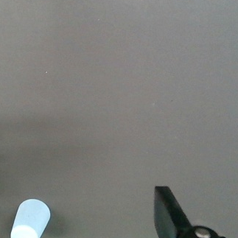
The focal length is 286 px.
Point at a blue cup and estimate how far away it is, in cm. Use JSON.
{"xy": [30, 224], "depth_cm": 57.6}
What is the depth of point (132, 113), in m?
0.588
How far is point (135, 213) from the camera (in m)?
0.641
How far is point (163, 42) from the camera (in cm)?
55.3
